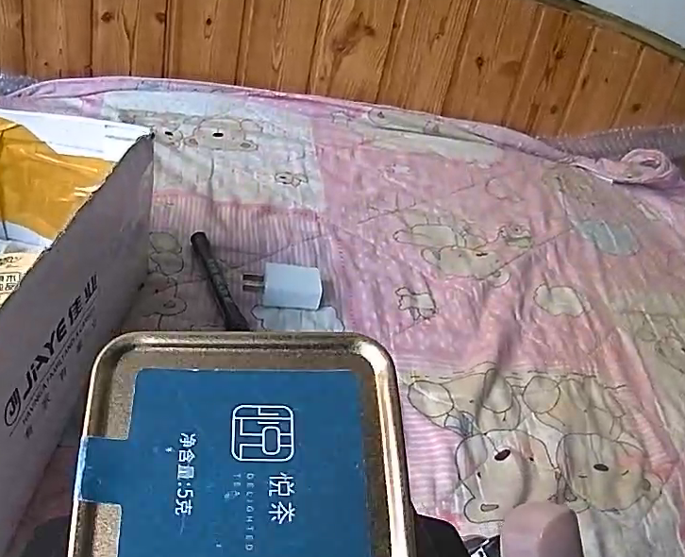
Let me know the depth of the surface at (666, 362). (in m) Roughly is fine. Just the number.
0.47
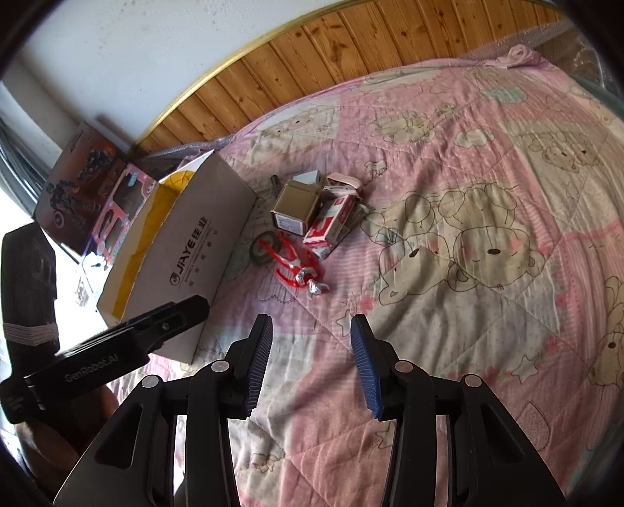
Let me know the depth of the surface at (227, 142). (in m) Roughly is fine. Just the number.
0.67
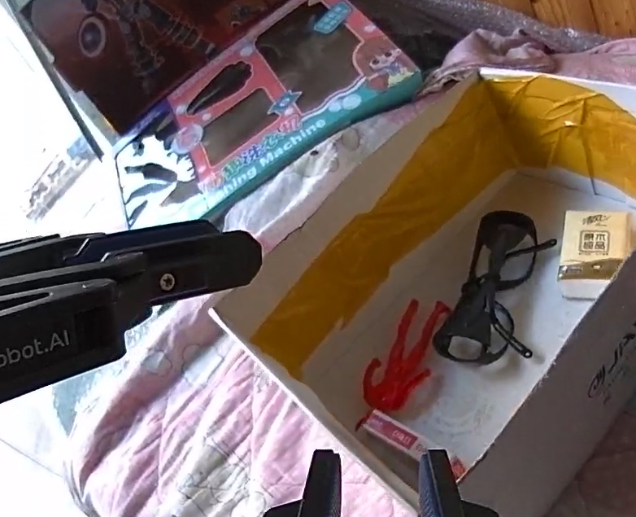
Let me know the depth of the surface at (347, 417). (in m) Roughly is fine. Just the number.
0.35
